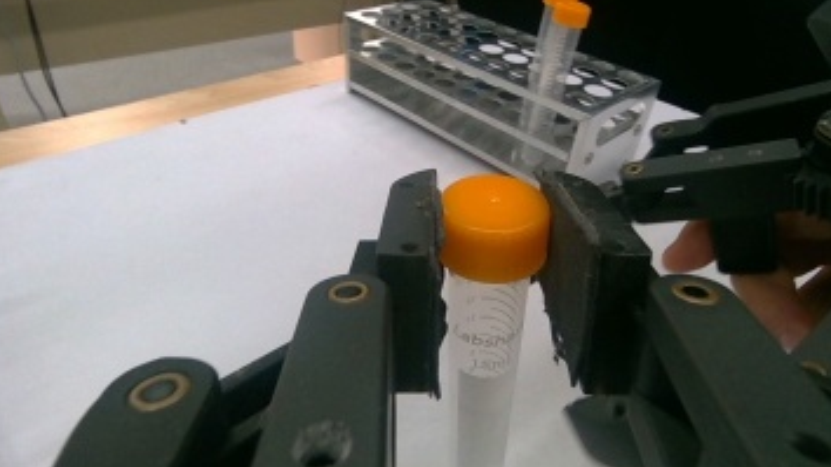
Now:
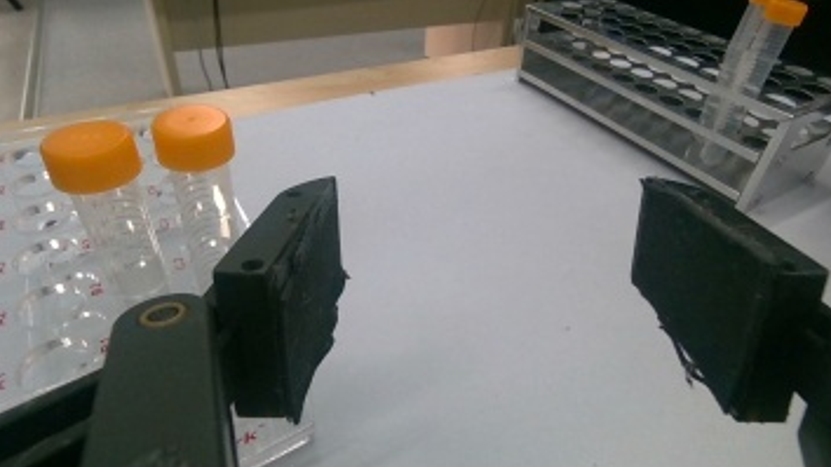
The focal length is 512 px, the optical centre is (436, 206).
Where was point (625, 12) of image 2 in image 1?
[445, 16]
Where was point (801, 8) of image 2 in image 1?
[585, 10]
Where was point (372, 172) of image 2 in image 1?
[171, 216]
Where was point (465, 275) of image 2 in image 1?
[269, 326]
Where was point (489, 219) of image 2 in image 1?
[302, 255]
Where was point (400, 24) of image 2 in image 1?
[258, 30]
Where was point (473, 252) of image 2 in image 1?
[280, 296]
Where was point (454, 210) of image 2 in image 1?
[264, 249]
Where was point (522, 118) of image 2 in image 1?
[350, 133]
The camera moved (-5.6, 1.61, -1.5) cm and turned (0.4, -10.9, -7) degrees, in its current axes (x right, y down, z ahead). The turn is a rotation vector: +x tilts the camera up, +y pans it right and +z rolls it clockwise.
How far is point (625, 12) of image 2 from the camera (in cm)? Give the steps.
In image 1: (445, 16)
Lens distortion: small
With the camera's turn undone = (445, 16) rotated by (-0.4, 10.9, 7) degrees = (567, 24)
Shift in x = 567 - 625 = -58 px
Pixels from centre = 567 - 436 = 131 px
Depth = (focal length · move right - pixels from centre · move ahead) / shift = (512 · (-5.6) - 131 · (-1.5)) / (-58) = (-2867.2 - (-196.5)) / (-58) = -2670.7 / (-58) = 46.0 cm
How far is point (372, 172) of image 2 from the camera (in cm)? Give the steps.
In image 1: (171, 216)
Lens distortion: small
With the camera's turn undone = (171, 216) rotated by (-0.4, 10.9, 7) degrees = (285, 194)
Shift in x = 285 - 372 = -87 px
Pixels from centre = 285 - 436 = -151 px
Depth = (focal length · move right - pixels from centre · move ahead) / shift = (512 · (-5.6) - (-151) · (-1.5)) / (-87) = (-2867.2 - 226.5) / (-87) = -3093.7 / (-87) = 35.6 cm
